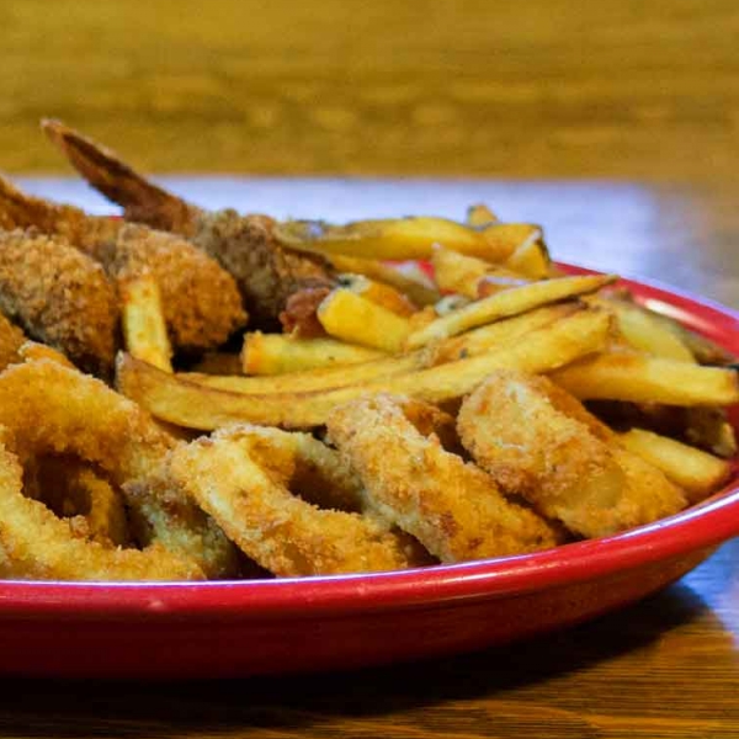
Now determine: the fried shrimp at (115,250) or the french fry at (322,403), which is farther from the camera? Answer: The fried shrimp is more distant.
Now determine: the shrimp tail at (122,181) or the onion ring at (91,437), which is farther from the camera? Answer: The shrimp tail is more distant.
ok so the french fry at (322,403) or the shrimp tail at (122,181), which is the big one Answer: The french fry is physically larger.
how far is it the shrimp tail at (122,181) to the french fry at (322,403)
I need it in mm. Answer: 131 mm or so.
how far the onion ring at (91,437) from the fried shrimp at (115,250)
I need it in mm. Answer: It comes to 108 mm.
